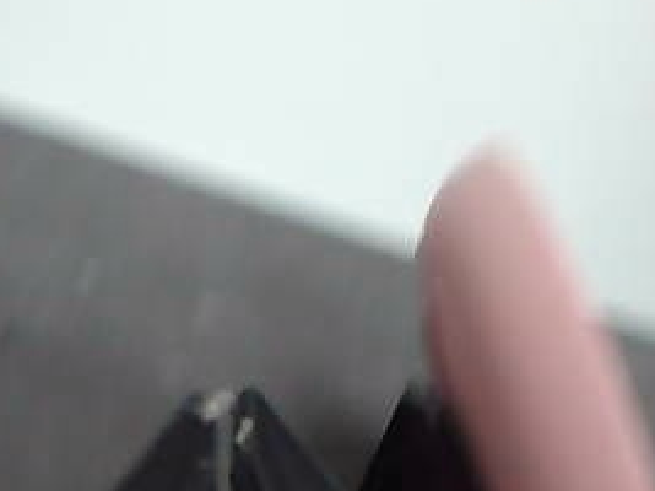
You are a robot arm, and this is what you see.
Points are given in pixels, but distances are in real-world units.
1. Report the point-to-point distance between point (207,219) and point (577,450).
It's about 48.5 cm.
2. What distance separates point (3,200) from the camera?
Roughly 62.6 cm from the viewpoint.
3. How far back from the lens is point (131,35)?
71.3 cm from the camera.
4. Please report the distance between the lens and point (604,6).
72.3 cm from the camera.
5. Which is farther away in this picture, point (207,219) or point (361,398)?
Point (207,219).
